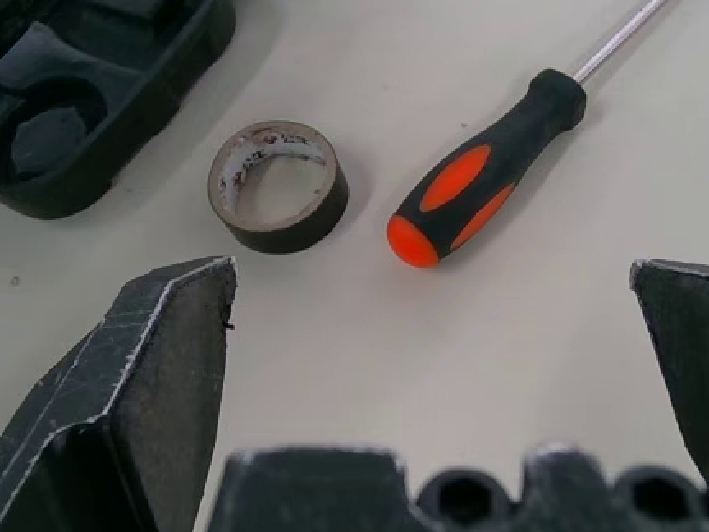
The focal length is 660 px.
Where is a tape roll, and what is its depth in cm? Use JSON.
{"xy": [276, 138], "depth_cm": 25.7}
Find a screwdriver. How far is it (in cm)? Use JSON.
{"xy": [470, 184], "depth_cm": 22.0}
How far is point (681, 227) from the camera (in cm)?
23.2
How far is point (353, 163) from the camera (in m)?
0.266
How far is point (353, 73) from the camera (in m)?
0.287
